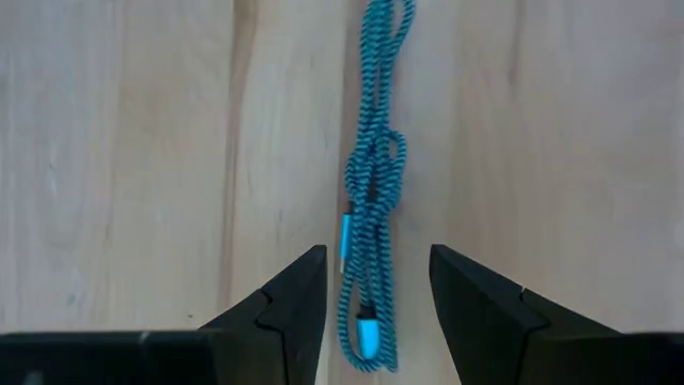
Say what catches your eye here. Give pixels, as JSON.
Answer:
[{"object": "blue braided USB cable", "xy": [369, 230]}]

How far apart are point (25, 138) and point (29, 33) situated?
4.4 cm

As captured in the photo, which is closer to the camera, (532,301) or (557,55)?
(532,301)

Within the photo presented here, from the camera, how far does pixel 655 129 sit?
142 millimetres

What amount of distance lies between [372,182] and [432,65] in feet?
0.182

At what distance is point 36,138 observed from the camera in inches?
5.67

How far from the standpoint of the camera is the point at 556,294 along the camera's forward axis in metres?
0.142

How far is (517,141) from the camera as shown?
14.2 centimetres

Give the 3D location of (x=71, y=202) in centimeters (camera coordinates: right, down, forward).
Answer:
(-11.5, 0.3, 14.4)

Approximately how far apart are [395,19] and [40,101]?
0.153 meters

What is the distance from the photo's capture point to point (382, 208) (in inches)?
5.24

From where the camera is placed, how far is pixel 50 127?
0.472 ft

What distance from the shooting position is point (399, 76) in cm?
14.3

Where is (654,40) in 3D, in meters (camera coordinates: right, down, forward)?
(0.128, -0.065, 0.142)

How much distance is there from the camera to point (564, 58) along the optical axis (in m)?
0.142

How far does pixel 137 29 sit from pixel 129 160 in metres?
0.055

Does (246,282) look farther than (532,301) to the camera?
Yes
